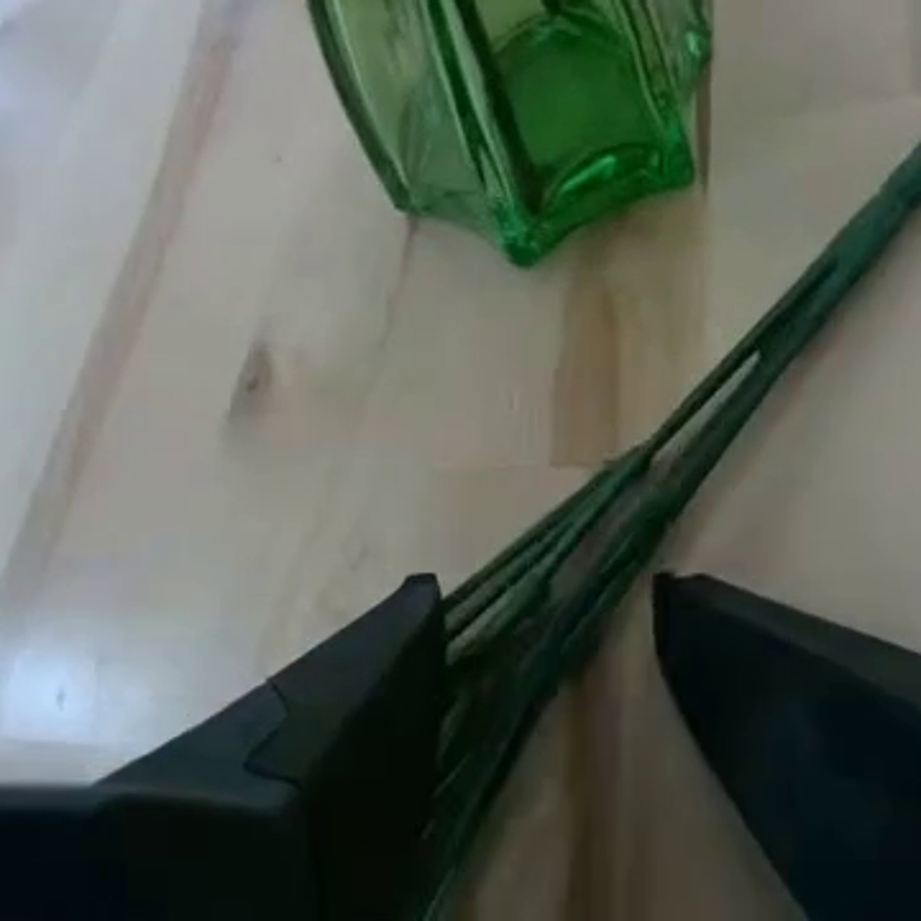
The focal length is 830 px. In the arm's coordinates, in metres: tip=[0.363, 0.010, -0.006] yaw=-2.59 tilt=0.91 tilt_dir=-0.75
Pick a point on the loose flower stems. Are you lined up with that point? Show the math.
Loose flower stems: pixel (804, 313)
Where the gripper would land if lowered straight down: (605, 619)
Offset right in the picture ≈ 0.033 m
Offset up in the picture ≈ 0.042 m
Picture right, in the arm's axes = (cos(yaw), sin(yaw)) = (cos(-2.59), sin(-2.59)) = (-0.852, -0.524)
Picture up, in the arm's axes = (-sin(yaw), cos(yaw)) = (0.524, -0.852)
Move = offset right × picture right + offset up × picture up = 0.033 × (-0.852, -0.524) + 0.042 × (0.524, -0.852) = (-0.006, -0.053) m
New position = tip + move = (0.363, 0.010) + (-0.006, -0.053) = (0.357, -0.043) m
Length of the move = √((-0.006)² + (-0.053)²) = 0.053 m
Lined up (within 0.02 m)? 0.053 ≥ 0.02, so no
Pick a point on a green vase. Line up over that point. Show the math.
Green vase: pixel (518, 116)
Where the gripper would land if lowered straight down: (605, 619)
Offset right in the picture ≈ -0.003 m
Offset up in the picture ≈ 0.073 m
Picture right, in the arm's axes = (cos(yaw), sin(yaw)) = (cos(-2.59), sin(-2.59)) = (-0.852, -0.524)
Picture up, in the arm's axes = (-sin(yaw), cos(yaw)) = (0.524, -0.852)
Move = offset right × picture right + offset up × picture up = -0.003 × (-0.852, -0.524) + 0.073 × (0.524, -0.852) = (0.041, -0.061) m
New position = tip + move = (0.363, 0.010) + (0.041, -0.061) = (0.404, -0.051) m
Length of the move = √(0.041² + (-0.061)²) = 0.073 m
Lined up already (within 0.02 m)? 0.073 ≥ 0.02, so no
